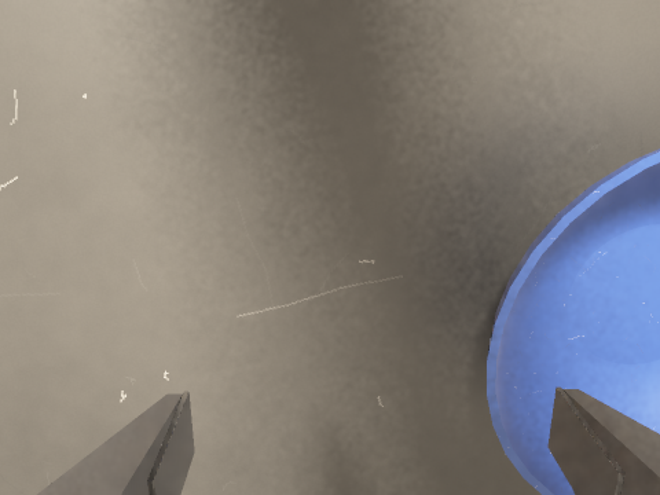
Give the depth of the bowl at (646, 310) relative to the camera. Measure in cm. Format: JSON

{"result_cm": 22.6}

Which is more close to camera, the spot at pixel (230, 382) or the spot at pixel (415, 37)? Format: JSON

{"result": "spot at pixel (415, 37)"}

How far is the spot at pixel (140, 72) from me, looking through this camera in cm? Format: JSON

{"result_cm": 19.4}

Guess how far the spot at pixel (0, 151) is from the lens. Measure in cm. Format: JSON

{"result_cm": 20.3}

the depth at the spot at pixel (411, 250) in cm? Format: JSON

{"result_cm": 21.9}

